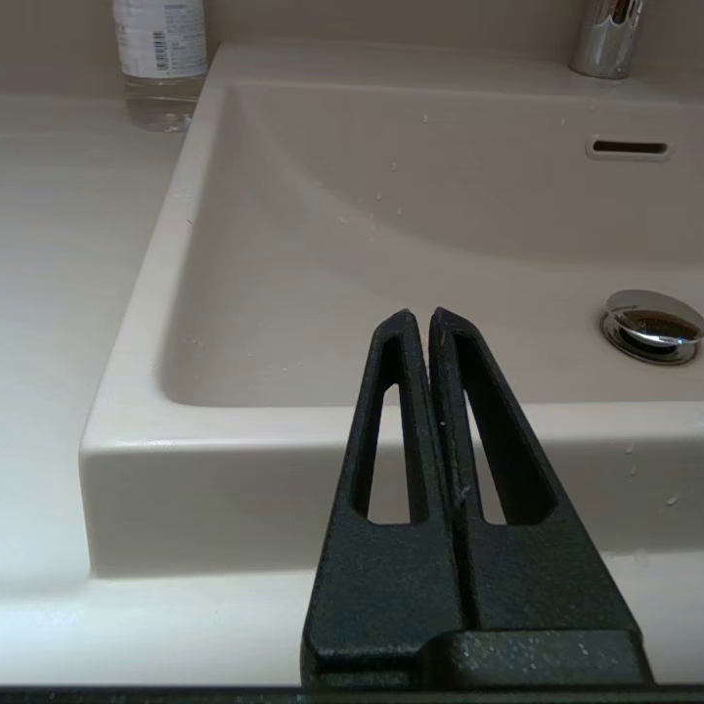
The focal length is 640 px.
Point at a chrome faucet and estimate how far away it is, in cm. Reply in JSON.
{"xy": [589, 60], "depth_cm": 51.5}
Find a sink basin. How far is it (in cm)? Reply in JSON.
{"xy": [419, 182], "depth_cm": 47.8}
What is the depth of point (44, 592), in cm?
20.0
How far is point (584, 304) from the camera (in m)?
0.475
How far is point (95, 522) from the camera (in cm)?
18.6
